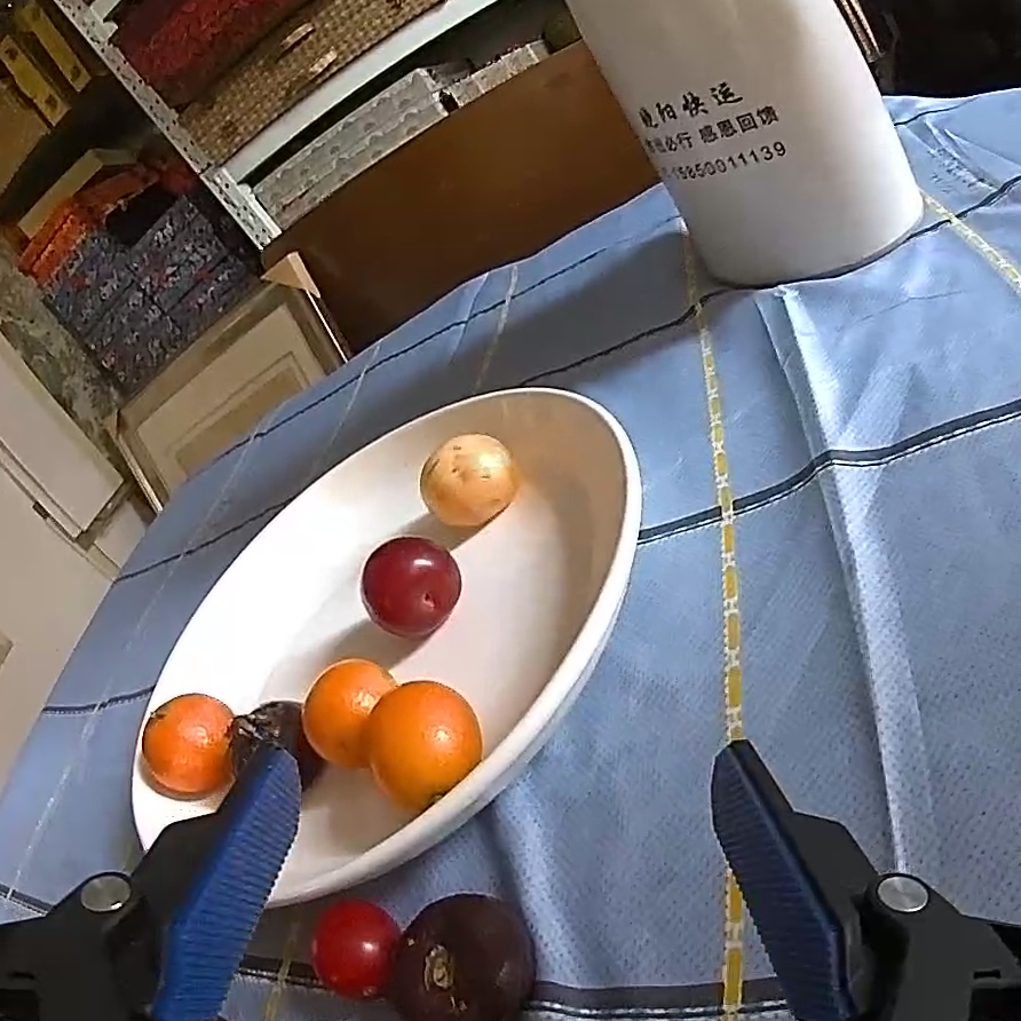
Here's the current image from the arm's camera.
[request] To place the plate @ (545, 572) at the cherry tomato @ (354, 940), would a person move it down or up in the picture?
[reply] down
[request] in the image, relative to the white jug @ (722, 46), is the cherry tomato @ (354, 940) left or right?
[reply] left
[request] Toward the plate @ (545, 572): must the white jug @ (722, 46) shift left or right in the frame?
[reply] left
[request] Does the dark chestnut @ (461, 971) lie closer to the camera than the plate @ (545, 572), or farther from it?
[reply] closer
[request] Imagine sliding the cherry tomato @ (354, 940) to where the red fruit @ (411, 578) is: how far left/right, up/down and forward/back does it go, by the camera's axes? [m]
[reply] right: 0.007 meters, up: 0.100 meters and forward: 0.085 meters
